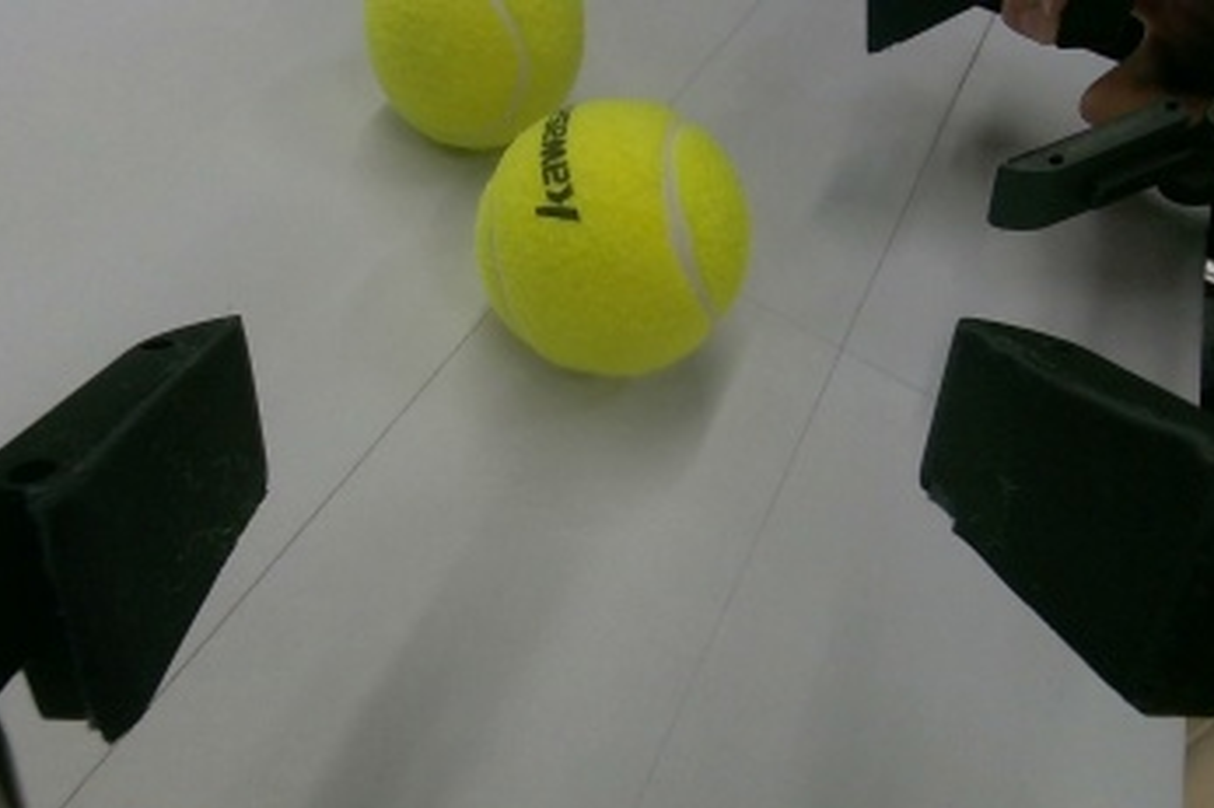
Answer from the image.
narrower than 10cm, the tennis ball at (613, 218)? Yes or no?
Yes
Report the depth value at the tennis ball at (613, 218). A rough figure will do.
The tennis ball at (613, 218) sits about 16cm away.
